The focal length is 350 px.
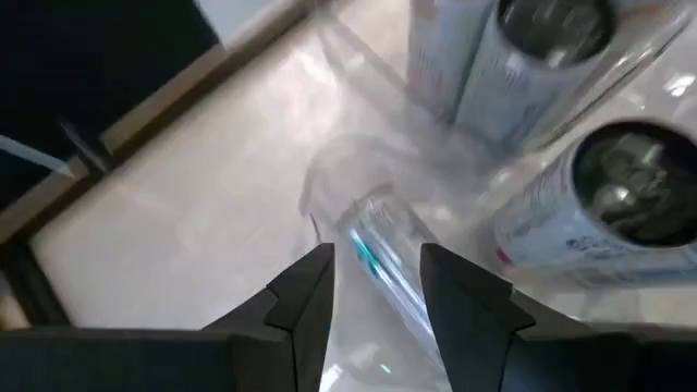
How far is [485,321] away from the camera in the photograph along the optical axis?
0.07 meters

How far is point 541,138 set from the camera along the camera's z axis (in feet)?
0.79

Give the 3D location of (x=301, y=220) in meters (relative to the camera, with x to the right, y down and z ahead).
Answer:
(-0.044, 0.019, 0.315)

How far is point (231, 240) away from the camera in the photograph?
12.46 inches

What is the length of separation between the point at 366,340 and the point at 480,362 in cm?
22.5

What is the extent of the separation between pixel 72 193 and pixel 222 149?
0.15 m

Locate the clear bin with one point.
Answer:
(370, 244)

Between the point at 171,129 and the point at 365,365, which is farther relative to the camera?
the point at 171,129

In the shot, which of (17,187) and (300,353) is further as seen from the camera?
(17,187)

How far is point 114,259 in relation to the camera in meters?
0.32

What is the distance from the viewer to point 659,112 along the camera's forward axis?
302 mm

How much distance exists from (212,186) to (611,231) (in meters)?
0.31

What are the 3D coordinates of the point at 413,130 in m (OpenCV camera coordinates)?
(0.057, -0.064, 0.326)

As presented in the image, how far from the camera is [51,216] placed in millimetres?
340

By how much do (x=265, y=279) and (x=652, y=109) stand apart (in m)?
0.37

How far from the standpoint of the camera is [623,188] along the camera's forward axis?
14.4 cm

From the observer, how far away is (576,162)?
149 millimetres

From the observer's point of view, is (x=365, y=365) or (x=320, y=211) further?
(x=320, y=211)
